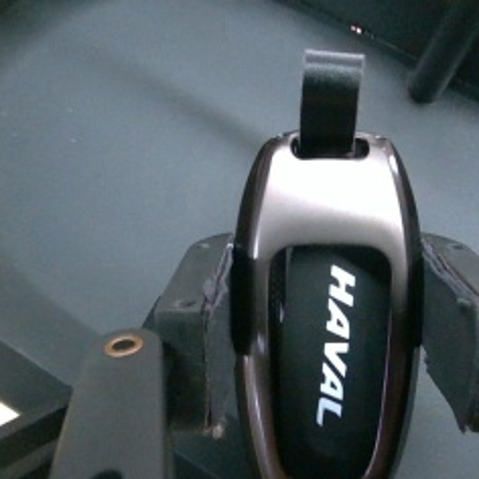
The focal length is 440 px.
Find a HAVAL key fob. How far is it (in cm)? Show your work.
Position in the image: (325, 254)
Endpoints: (232, 268), (421, 268)
Size in the image = 421 − 232 = 189 px
Actual size ≈ 3.8 cm
Depth = focal length × actual size / size in the image = 440 × 3.8 / 189 = 8.8 cm
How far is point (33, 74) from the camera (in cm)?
15.5
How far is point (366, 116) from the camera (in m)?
0.151
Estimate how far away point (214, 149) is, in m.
0.150
